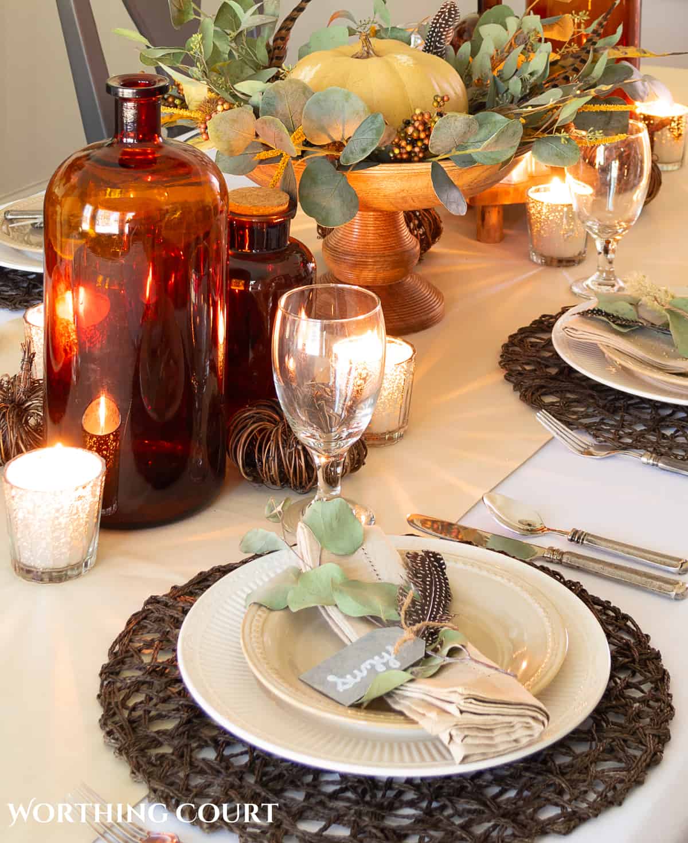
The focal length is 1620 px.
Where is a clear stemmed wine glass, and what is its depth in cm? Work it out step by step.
Pixel: (328, 375)
Edge pixels: (326, 500), (329, 284)
Apparent size = √((329 − 326)² + (500 − 284)²) = 216 px
True size ≈ 15.1 cm
Distance = focal length × true size / apparent size = 1620 × 15.1 / 216 = 113.2 cm
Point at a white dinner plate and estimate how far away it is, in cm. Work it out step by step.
Pixel: (356, 745)
Edge pixels: (184, 678), (609, 671)
Apparent size = √((609 − 184)² + (678 − 671)²) = 425 px
True size ≈ 25.6 cm
Distance = focal length × true size / apparent size = 1620 × 25.6 / 425 = 97.6 cm
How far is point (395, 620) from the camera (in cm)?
98.8
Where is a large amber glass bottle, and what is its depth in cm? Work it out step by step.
Pixel: (139, 310)
Edge pixels: (129, 78), (149, 522)
Apparent size = √((149 − 129)² + (522 − 78)²) = 444 px
True size ≈ 31.7 cm
Distance = focal length × true size / apparent size = 1620 × 31.7 / 444 = 115.7 cm
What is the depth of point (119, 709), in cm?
99.3
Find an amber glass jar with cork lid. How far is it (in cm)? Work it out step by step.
Pixel: (257, 286)
Edge pixels: (230, 416), (269, 187)
Apparent size = √((269 − 230)² + (416 − 187)²) = 232 px
True size ≈ 18.7 cm
Distance = focal length × true size / apparent size = 1620 × 18.7 / 232 = 130.6 cm
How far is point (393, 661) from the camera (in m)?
0.95
